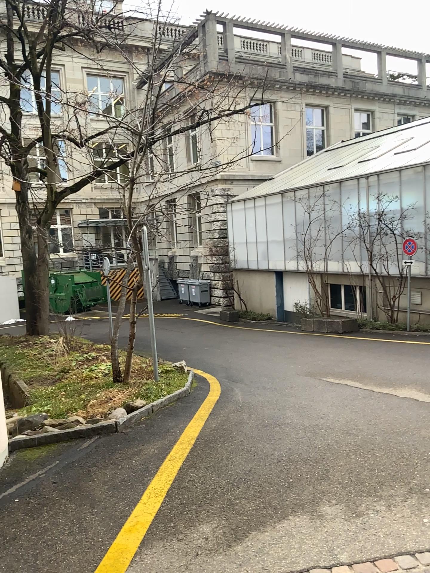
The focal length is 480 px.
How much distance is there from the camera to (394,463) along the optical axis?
3.53 m

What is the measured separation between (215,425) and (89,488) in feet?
5.30

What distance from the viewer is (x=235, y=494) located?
312 cm

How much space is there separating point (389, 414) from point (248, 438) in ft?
4.97

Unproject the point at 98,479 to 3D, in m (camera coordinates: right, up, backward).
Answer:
(-0.83, -1.43, -3.42)

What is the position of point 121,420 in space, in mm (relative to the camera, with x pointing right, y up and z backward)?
(-916, -1384, -4688)

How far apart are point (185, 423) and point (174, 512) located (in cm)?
172

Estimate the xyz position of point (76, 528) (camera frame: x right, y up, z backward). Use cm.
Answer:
(-80, -145, -278)

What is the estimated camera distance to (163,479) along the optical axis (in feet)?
11.0

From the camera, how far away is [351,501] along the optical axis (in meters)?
2.96

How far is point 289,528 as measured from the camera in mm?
2684

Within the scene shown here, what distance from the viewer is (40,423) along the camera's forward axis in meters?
4.52

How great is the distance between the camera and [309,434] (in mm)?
4227

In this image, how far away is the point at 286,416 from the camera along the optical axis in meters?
4.78

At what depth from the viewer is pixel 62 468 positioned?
3.64 meters
